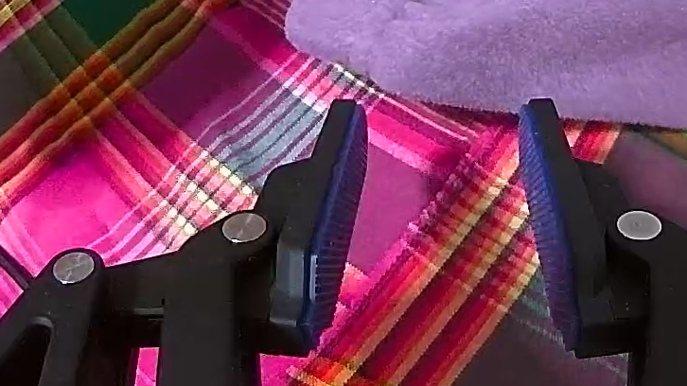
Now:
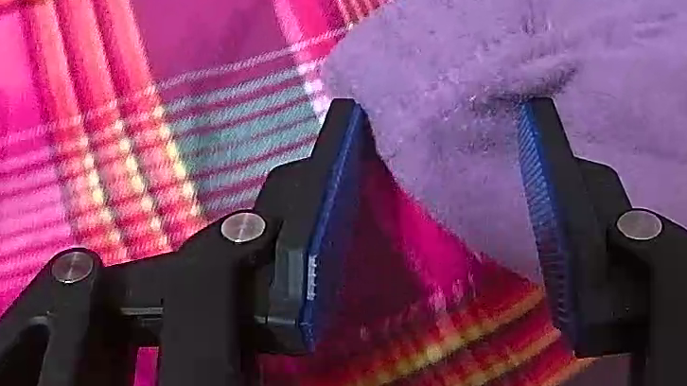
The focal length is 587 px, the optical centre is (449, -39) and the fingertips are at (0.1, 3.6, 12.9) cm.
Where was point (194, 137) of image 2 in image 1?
[235, 158]
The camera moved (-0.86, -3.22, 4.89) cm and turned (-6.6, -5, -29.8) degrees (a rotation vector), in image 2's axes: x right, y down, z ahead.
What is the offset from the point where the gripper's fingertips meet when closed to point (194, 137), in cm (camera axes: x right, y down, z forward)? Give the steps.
In image 1: (235, 158)
Lens distortion: large, but it mostly cancels out here
Without the rotation = (235, 158) rotated by (6.6, 5, 29.8) degrees = (244, -28)
Parallax in y = -28 − 137 = -165 px
Pixels from centre = -28 − (-39) = 11 px
Depth = (focal length × move down − pixels from centre × move ahead) ÷ parallax = (587 × (-3.22) − 11 × 4.89) ÷ (-165) = (-1890.14 − 53.79) ÷ (-165) = -1943.93 ÷ (-165) = 11.8 cm
Right of the camera ≈ -5.7 cm
Down from the camera ≈ 3.9 cm
From the fingertips = (right, down, depth) − fingertips = (-5.7, 3.9, 11.8) − (0.1, 3.6, 12.9) = (-5.8, 0.3, -1.1) cm
Would the fingertips close on that exact spot? no
